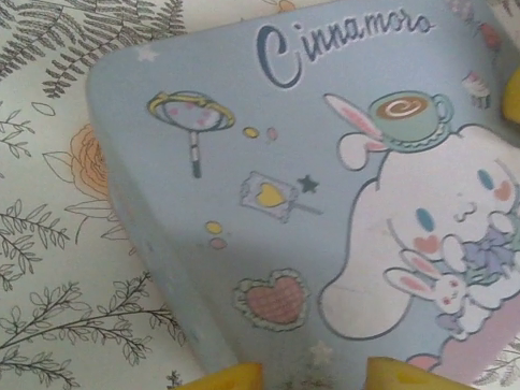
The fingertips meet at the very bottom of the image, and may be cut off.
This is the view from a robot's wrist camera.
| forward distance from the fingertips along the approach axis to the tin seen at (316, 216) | 3.7 centimetres |
